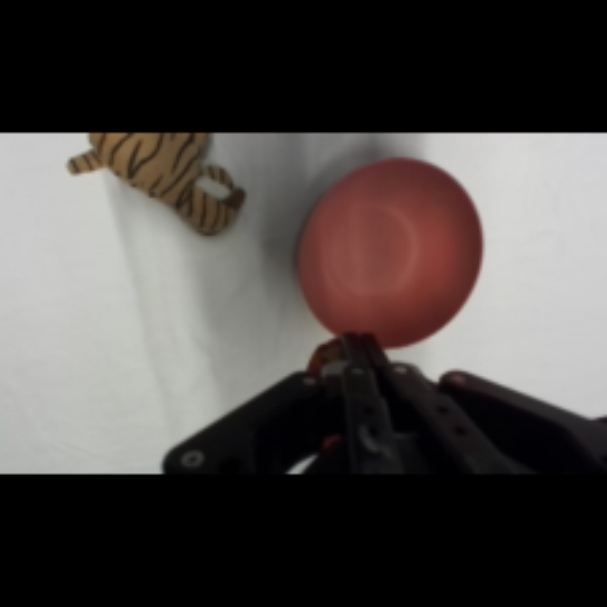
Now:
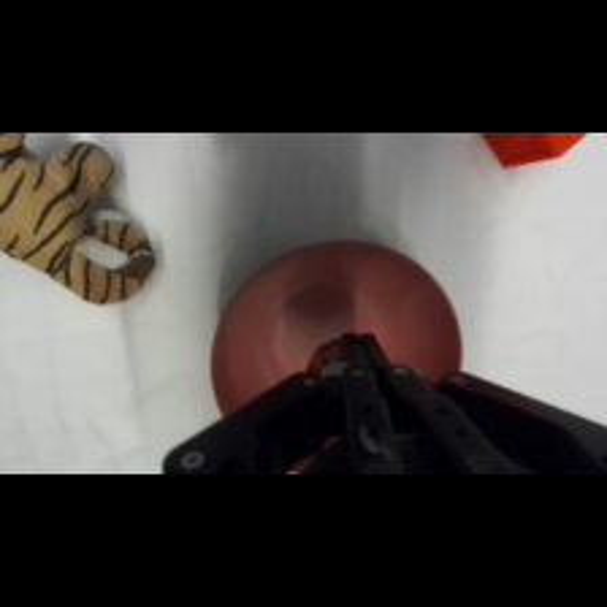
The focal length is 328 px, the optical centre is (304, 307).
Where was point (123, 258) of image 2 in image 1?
[227, 191]
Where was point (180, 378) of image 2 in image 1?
[260, 295]
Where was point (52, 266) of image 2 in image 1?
[180, 200]
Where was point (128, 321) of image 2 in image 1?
[219, 251]
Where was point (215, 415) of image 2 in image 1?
[288, 325]
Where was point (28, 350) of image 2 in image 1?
[145, 280]
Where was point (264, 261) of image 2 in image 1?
[321, 196]
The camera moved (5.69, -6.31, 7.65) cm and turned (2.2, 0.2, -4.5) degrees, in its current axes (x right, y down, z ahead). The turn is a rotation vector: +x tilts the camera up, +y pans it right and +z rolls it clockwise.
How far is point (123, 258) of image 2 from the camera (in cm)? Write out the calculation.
Same point in image 1: (227, 191)
Lens distortion: small
With the camera's turn undone = (227, 191) rotated by (-2.2, -0.2, 4.5) degrees = (236, 199)
Disparity in x = 236 - 123 = 113 px
Pixels from centre = 236 - 304 = -68 px
Depth = (focal length * move right - pixels from centre * move ahead) / disparity = (328 * 5.69 - (-68) * 7.65) / 113 = (1866.32 - (-520.2)) / 113 = 2386.52 / 113 = 21.1 cm
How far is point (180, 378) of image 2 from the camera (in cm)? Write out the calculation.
Same point in image 1: (260, 295)
Lens distortion: small
With the camera's turn undone = (260, 295) rotated by (-2.2, -0.2, 4.5) degrees = (259, 304)
Disparity in x = 259 - 180 = 79 px
Pixels from centre = 259 - 304 = -45 px
Depth = (focal length * move right - pixels from centre * move ahead) / disparity = (328 * 5.69 - (-45) * 7.65) / 79 = (1866.32 - (-344.25)) / 79 = 2210.57 / 79 = 28.0 cm
